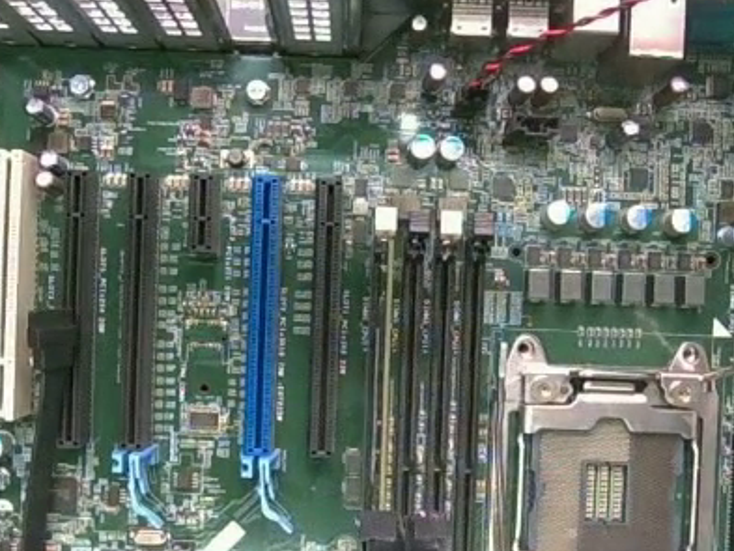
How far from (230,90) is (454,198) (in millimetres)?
84

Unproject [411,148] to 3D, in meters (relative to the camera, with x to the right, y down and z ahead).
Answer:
(0.014, -0.041, 0.241)

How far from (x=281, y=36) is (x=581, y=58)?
0.099 m

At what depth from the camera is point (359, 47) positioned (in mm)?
248

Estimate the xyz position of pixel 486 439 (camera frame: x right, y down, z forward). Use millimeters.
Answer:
(40, 55, 245)

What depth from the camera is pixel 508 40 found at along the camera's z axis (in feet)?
0.787

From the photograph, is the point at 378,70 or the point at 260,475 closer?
the point at 260,475

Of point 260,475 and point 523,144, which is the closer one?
point 260,475

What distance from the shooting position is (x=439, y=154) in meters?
0.243

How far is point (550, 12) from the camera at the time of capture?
241 mm

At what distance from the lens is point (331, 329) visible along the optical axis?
244 millimetres

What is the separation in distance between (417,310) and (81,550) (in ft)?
0.456

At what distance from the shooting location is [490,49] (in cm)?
25.0

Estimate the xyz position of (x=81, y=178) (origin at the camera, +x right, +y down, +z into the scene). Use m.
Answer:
(-0.092, -0.031, 0.238)

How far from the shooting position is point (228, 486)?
9.58 inches

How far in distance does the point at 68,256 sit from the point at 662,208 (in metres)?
0.199

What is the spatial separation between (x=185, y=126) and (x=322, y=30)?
57mm

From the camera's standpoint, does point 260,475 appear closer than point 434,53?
Yes

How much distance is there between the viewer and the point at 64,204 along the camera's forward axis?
0.240 meters

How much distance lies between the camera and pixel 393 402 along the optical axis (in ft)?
0.801

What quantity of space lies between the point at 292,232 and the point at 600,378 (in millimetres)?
114
